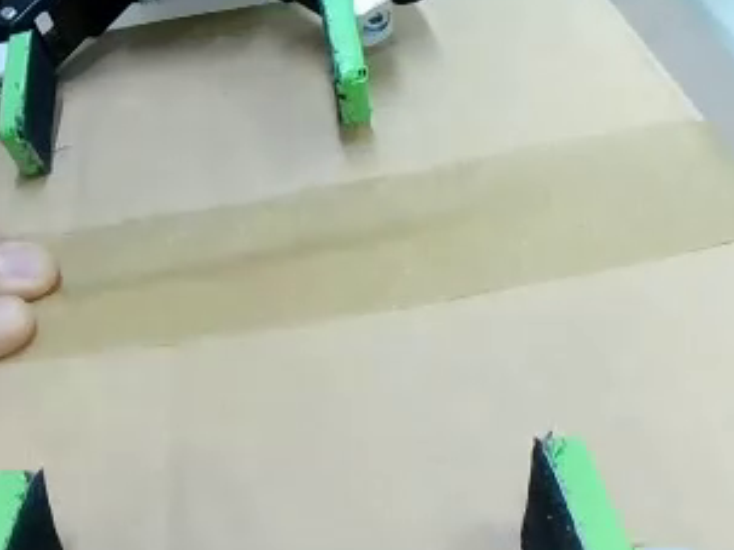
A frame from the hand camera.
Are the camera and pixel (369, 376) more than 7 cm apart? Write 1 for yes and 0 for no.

1

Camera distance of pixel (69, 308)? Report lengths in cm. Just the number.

19.1

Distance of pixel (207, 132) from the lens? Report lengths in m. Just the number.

0.232

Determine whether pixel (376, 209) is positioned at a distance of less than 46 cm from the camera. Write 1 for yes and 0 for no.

1

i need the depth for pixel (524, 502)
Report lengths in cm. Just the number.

15.1

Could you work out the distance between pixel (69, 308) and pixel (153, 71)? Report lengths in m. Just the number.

0.108

